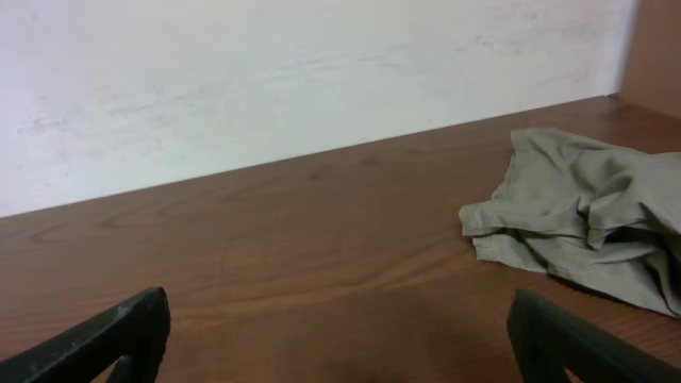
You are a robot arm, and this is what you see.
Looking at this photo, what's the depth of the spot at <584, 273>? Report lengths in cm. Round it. 27 centimeters.
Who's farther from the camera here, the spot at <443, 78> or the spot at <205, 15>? The spot at <443, 78>.
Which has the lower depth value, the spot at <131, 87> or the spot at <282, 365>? The spot at <282, 365>.
